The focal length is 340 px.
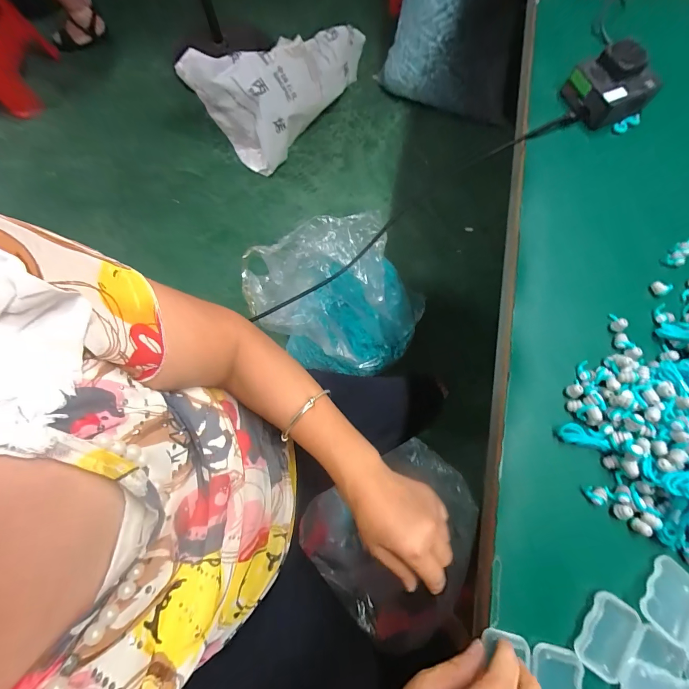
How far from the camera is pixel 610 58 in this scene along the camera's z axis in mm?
380

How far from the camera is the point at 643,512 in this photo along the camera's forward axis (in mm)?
287

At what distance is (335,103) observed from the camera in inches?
54.60

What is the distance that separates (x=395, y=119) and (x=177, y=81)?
34.52 inches

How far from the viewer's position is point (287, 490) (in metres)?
0.381

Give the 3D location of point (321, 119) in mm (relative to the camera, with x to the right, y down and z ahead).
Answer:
(-100, -978, 1458)

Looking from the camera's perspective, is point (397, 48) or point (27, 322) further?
point (397, 48)

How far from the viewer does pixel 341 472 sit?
1.072 ft

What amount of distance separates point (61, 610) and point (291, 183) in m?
1.418

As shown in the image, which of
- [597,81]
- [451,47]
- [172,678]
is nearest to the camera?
[172,678]

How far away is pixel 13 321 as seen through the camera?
0.157 meters

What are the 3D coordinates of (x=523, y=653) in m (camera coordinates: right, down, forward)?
(0.140, 0.242, 0.263)

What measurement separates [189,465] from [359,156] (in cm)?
137.7

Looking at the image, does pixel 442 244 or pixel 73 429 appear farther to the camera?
pixel 442 244

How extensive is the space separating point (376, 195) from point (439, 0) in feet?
1.882

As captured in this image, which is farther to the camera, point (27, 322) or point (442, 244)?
point (442, 244)

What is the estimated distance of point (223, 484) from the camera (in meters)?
0.283

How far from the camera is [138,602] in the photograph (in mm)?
202

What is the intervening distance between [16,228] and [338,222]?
61.0 centimetres

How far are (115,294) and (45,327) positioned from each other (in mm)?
52

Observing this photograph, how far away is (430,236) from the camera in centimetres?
120.0

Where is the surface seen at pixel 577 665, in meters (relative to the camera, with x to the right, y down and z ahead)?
(0.180, 0.249, 0.260)

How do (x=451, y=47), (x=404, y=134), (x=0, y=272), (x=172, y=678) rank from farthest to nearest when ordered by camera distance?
1. (x=404, y=134)
2. (x=451, y=47)
3. (x=172, y=678)
4. (x=0, y=272)
